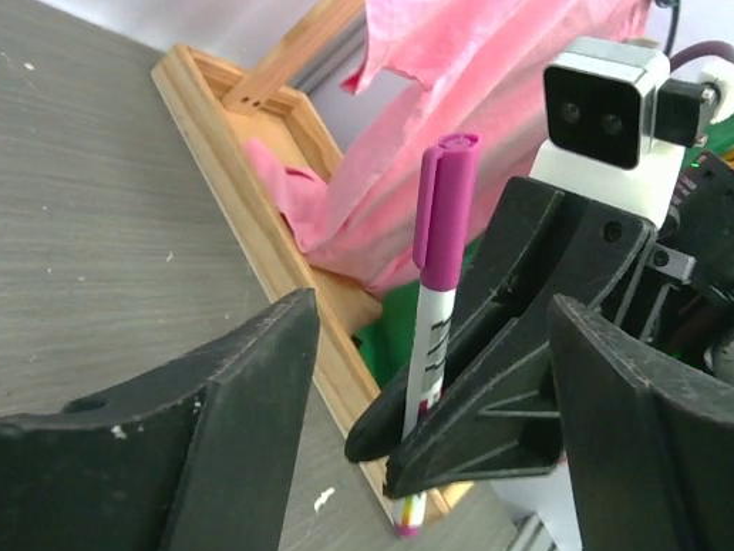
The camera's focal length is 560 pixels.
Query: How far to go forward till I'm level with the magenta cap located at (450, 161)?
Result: 1.9 cm
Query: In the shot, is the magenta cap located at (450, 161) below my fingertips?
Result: no
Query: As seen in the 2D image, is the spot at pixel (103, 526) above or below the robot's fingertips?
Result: below
